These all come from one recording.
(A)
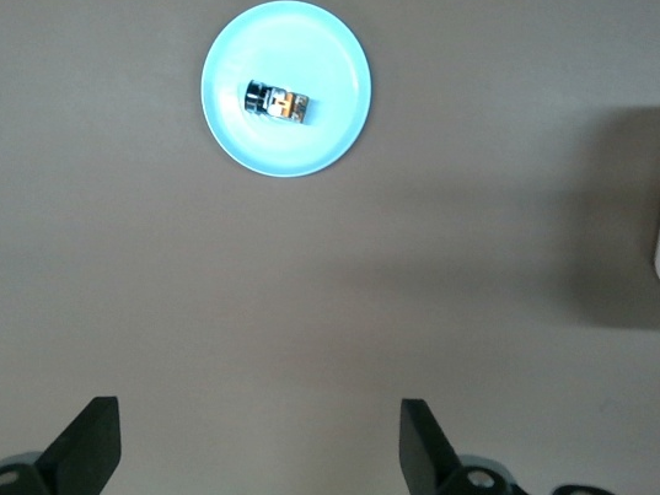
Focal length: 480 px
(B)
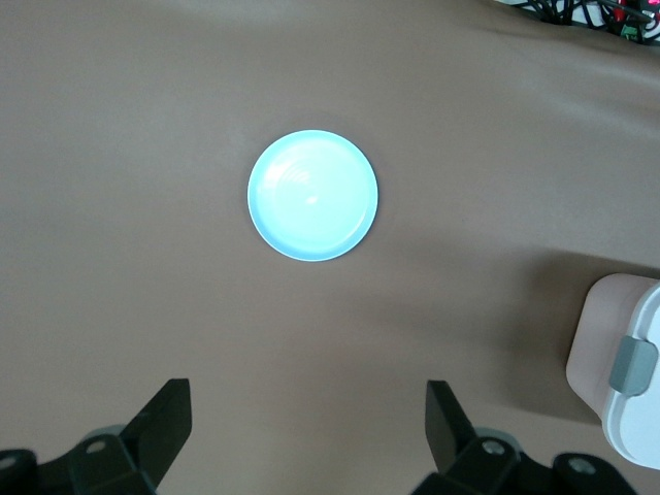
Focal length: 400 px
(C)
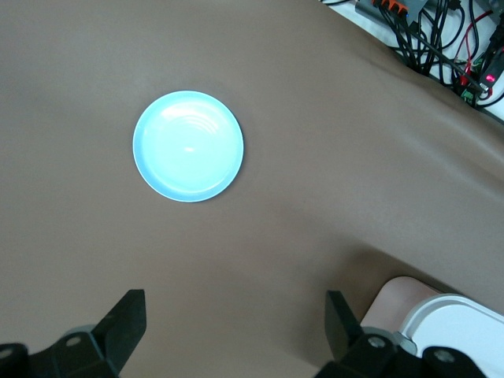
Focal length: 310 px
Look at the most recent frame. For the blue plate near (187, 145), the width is 18.7cm.
